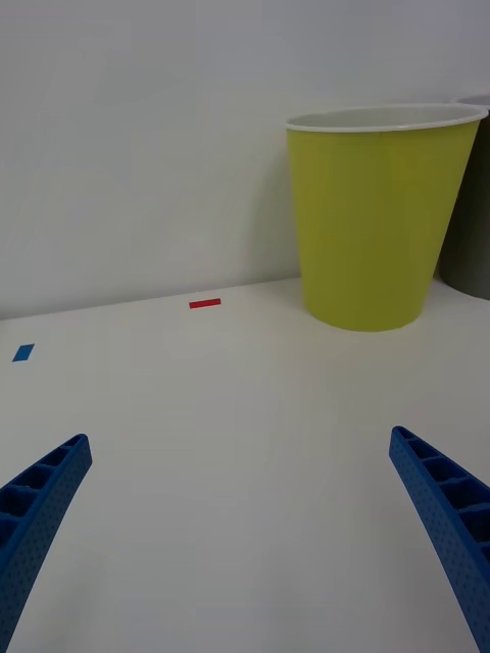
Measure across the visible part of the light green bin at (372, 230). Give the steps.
Physical span ≈ 28.0 cm
Edge pixels: (385, 107), (403, 326)
Span in the image = √((403 − 385)² + (326 − 107)²) = 220 px
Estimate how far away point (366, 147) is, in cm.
36.0
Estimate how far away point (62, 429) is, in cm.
39.1
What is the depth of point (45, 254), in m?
0.563
